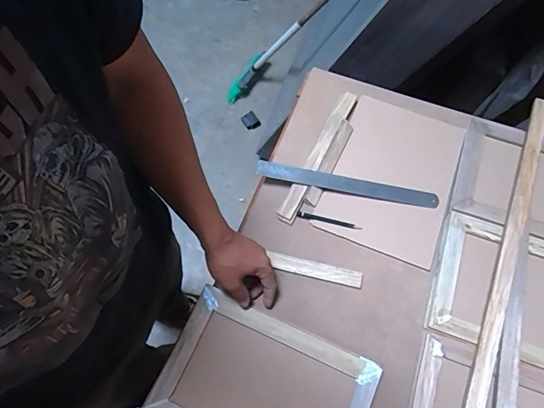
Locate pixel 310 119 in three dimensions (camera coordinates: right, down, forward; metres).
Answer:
(0.075, -0.166, 0.774)

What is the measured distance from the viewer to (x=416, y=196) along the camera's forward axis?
2.329ft

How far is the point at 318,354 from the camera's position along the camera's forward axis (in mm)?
603

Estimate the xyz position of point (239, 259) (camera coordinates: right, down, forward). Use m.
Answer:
(-0.044, 0.077, 0.547)

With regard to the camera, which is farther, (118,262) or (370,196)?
(370,196)

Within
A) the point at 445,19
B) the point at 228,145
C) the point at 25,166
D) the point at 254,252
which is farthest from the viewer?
the point at 228,145

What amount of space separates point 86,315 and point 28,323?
0.195 feet

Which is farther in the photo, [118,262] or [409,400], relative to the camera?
[409,400]

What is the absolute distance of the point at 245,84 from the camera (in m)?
1.702

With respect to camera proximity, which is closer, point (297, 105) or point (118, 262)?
point (118, 262)

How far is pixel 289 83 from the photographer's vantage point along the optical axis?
5.724 ft

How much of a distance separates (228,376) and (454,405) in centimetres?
32.9

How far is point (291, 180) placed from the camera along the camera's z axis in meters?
0.701

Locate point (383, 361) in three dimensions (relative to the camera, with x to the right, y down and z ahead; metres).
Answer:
(0.171, 0.242, 0.608)

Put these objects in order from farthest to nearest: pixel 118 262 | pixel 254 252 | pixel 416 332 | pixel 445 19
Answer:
1. pixel 445 19
2. pixel 416 332
3. pixel 254 252
4. pixel 118 262

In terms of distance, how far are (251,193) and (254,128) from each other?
1.035ft

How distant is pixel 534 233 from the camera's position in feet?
2.215

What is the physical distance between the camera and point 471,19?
790 millimetres

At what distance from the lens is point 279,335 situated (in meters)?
0.614

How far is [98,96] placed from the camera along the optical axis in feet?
0.963

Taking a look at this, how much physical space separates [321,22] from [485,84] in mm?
767

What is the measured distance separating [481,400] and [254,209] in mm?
451

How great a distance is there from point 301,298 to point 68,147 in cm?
46.0
